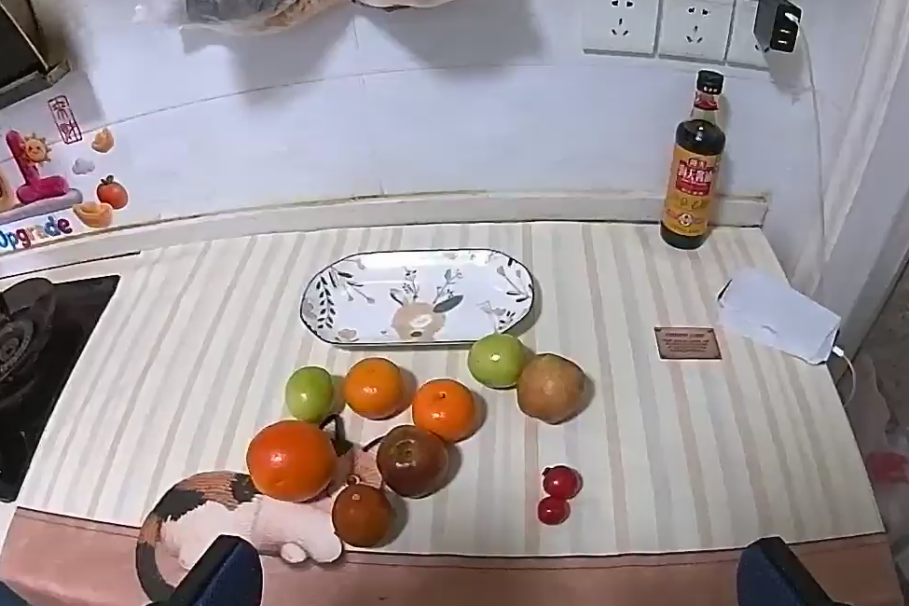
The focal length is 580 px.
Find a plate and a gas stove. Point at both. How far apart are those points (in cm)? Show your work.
Plate: pixel (447, 296), depth ≈ 66.9 cm
Gas stove: pixel (37, 325), depth ≈ 65.3 cm
Offset in the image plane ≈ 62.1 cm
Depth offset = 66.9 − 65.3 = 1.6 cm
Total distance = √(offset in the image plane² + depth offset²) = √(62.1² + 1.6²) = 62.1 cm
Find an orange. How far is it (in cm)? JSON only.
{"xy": [292, 460], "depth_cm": 47.9}
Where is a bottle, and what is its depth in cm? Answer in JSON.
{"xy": [700, 140], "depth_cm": 59.9}
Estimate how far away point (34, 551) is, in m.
0.465
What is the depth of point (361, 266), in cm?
69.3
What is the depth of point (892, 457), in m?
0.623
